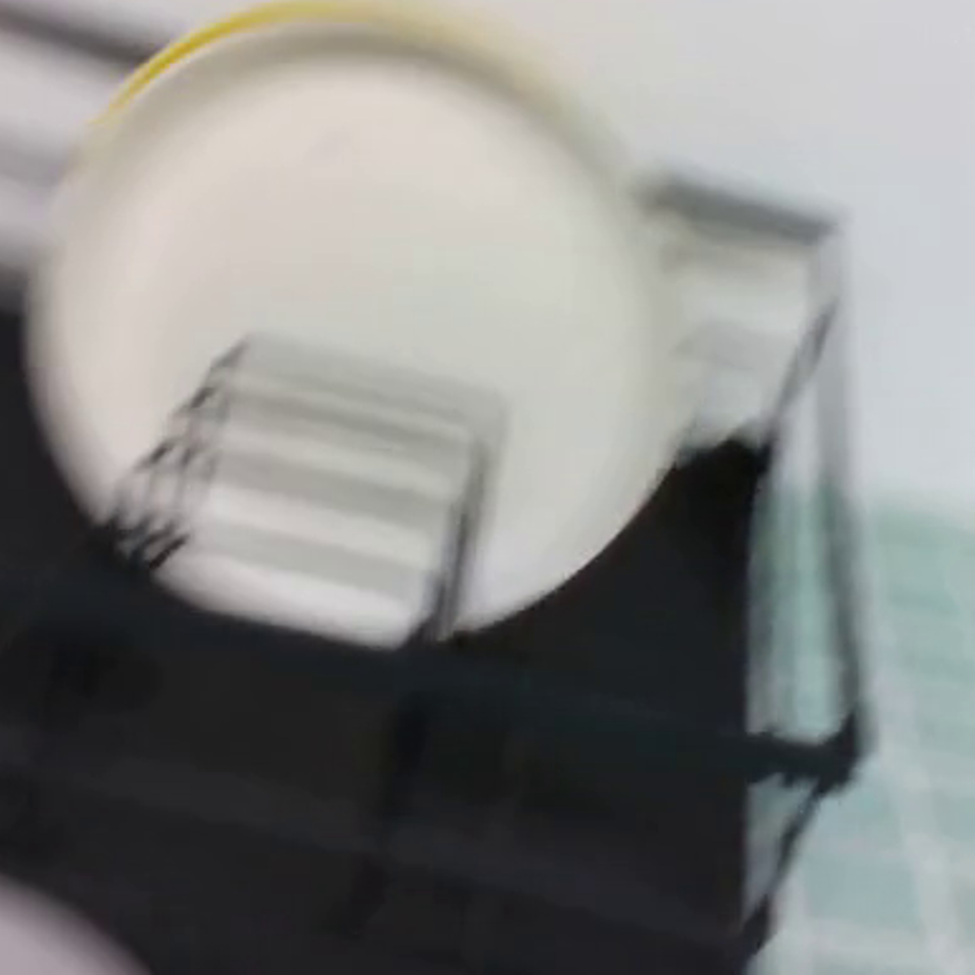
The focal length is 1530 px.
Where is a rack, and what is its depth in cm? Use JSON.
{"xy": [576, 695], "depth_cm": 30.4}
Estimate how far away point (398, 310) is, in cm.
45.0
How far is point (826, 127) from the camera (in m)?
0.565
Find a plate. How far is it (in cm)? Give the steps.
Location: (345, 178)
Edge pixels: (59, 200), (680, 387)
Span in pixels = √((680 - 59)² + (387 - 200)²) = 649 px
Physical span ≈ 18.6 cm
Depth = focal length × physical span / span in pixels = 1530 × 18.6 / 649 = 43.8 cm
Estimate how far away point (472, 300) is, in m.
0.447
